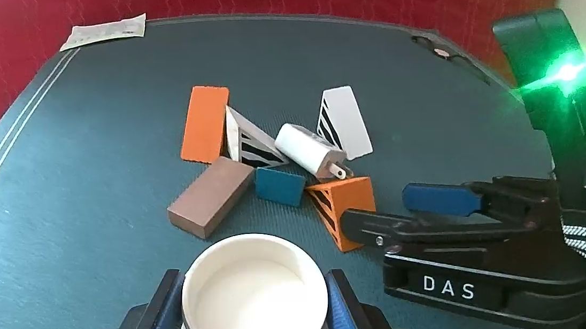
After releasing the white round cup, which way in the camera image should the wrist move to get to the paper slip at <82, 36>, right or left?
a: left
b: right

a

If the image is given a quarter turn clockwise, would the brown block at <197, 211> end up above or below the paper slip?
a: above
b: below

b

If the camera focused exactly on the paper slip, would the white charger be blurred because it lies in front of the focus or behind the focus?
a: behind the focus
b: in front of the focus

b

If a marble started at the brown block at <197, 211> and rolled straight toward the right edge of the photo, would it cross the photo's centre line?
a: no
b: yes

b

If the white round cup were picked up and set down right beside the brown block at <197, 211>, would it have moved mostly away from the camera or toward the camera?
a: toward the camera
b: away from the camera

b

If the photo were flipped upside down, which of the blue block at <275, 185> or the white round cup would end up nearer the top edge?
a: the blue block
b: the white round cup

b

